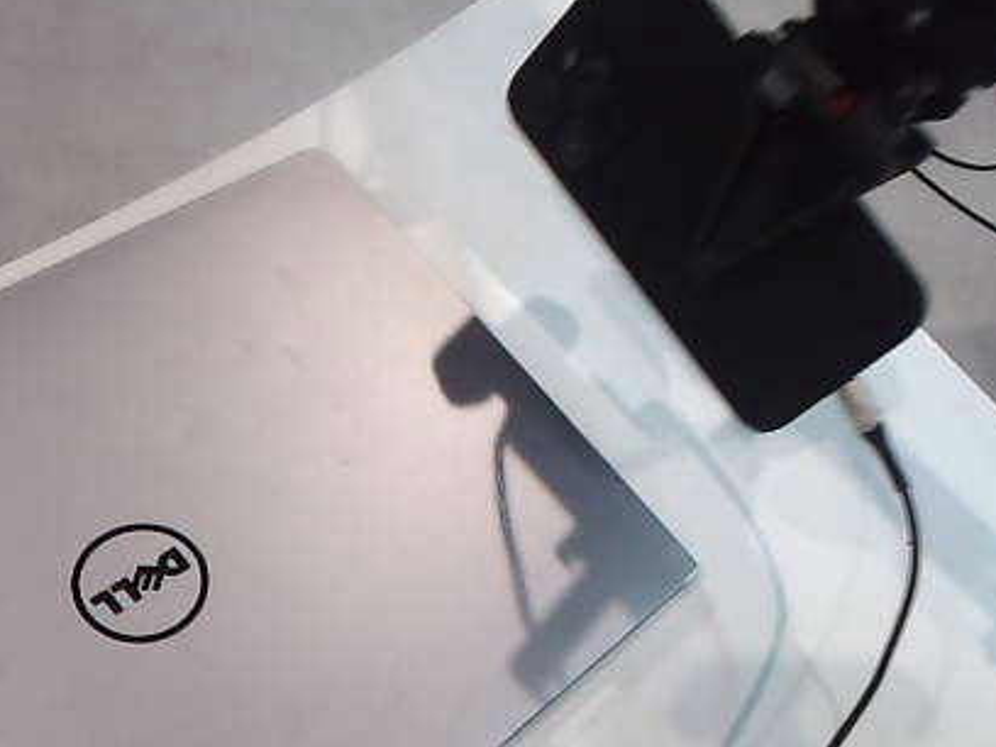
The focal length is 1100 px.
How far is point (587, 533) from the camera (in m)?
0.406
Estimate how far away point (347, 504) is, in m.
0.382
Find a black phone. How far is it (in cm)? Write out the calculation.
Location: (635, 98)
Endpoints: (575, 3), (855, 373)
Size in the image = √((855 - 575)² + (373 - 3)²) = 464 px
Physical size ≈ 16.8 cm
Distance = focal length × physical size / size in the image = 1100 × 16.8 / 464 = 39.8 cm
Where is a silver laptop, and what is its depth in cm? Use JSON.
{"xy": [208, 533], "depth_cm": 36.4}
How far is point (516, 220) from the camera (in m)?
0.482
